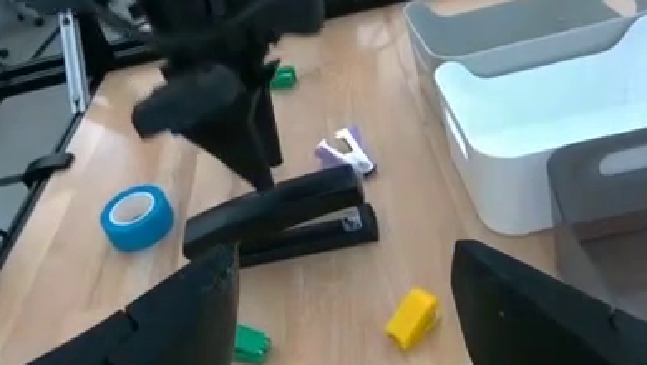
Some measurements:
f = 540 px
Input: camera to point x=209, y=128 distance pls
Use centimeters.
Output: 33.7 centimeters or so.
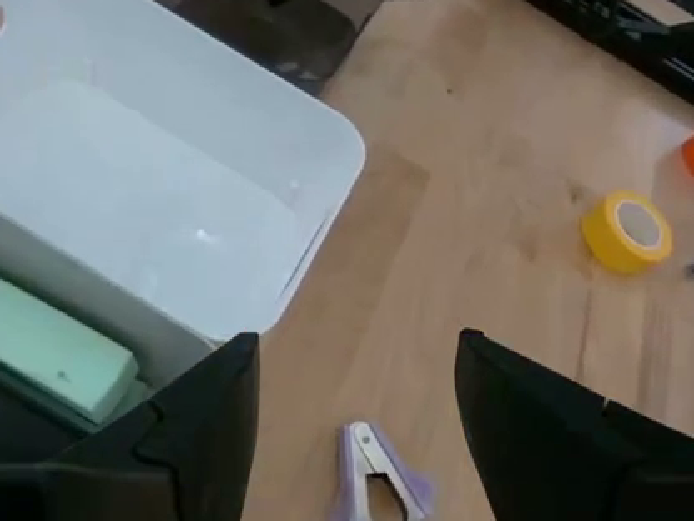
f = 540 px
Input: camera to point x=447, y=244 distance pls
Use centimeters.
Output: 36.9 centimeters or so.
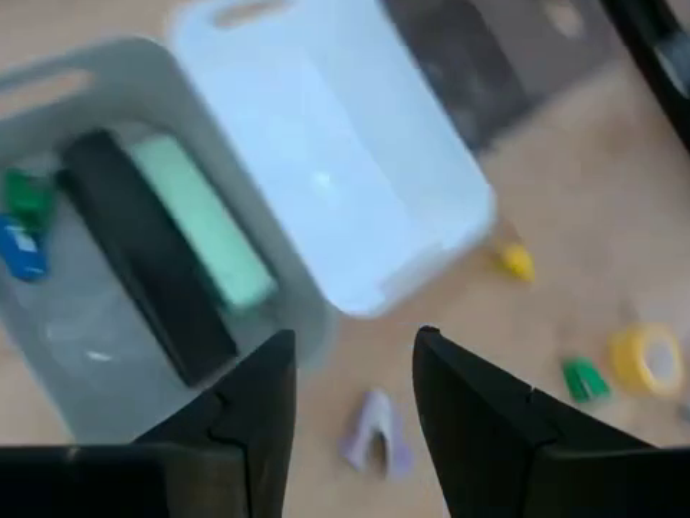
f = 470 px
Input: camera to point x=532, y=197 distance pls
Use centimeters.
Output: 43.5 centimeters or so.
